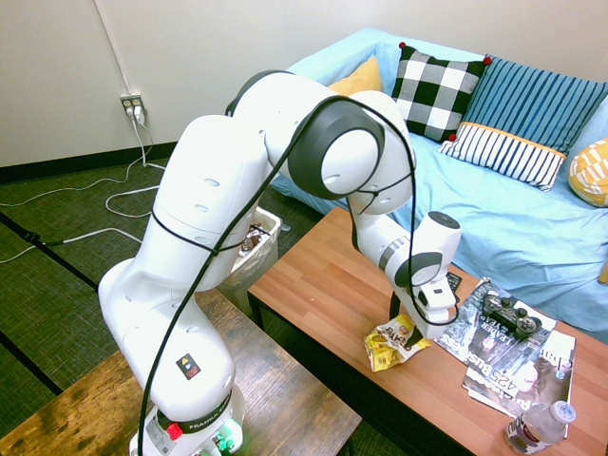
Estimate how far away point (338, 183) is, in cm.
37.1
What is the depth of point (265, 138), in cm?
40.7
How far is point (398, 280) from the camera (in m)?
0.693
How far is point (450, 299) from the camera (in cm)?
75.9
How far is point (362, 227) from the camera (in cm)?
73.7
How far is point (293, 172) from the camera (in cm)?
37.7
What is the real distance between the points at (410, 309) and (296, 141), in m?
0.604
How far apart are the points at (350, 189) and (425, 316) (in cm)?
51.0
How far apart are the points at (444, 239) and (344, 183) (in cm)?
40.8
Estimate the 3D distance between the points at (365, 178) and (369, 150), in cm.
3.2
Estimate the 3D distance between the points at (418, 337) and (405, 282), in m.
0.231
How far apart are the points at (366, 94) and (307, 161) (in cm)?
16.8
